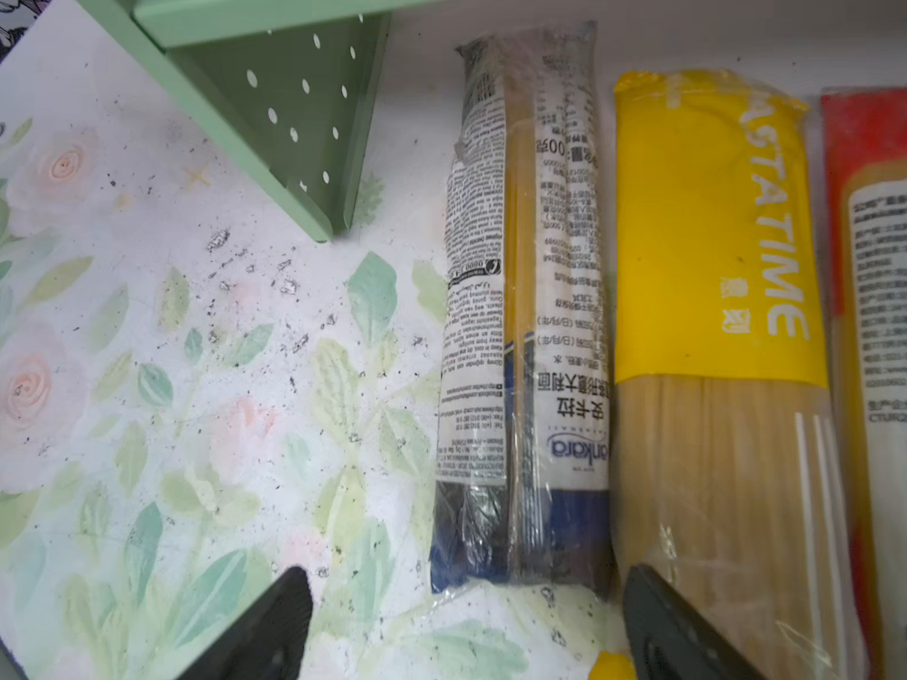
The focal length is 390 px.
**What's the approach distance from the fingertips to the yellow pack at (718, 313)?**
7.8 cm

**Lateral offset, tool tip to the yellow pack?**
right by 9.8 cm

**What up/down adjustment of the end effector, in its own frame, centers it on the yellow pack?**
up by 3.8 cm

